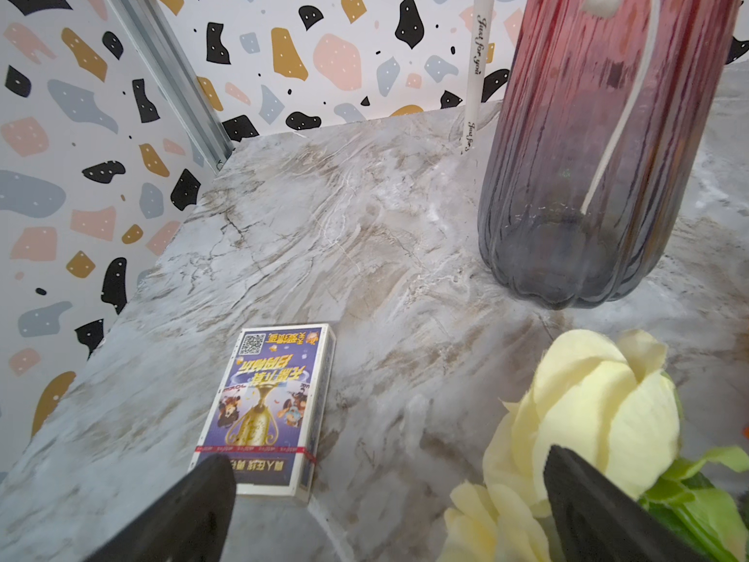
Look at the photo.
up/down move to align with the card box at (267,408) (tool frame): down: 2 in
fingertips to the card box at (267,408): 4 in
